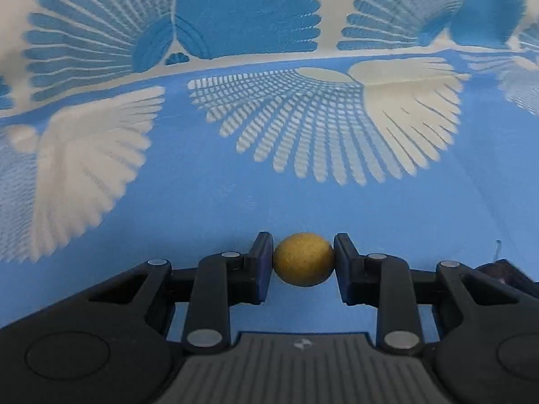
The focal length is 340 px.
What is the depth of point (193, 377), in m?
0.05
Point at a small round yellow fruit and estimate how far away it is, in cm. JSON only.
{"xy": [305, 256], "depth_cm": 13.7}
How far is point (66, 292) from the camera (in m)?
0.17
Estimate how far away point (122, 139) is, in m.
0.24
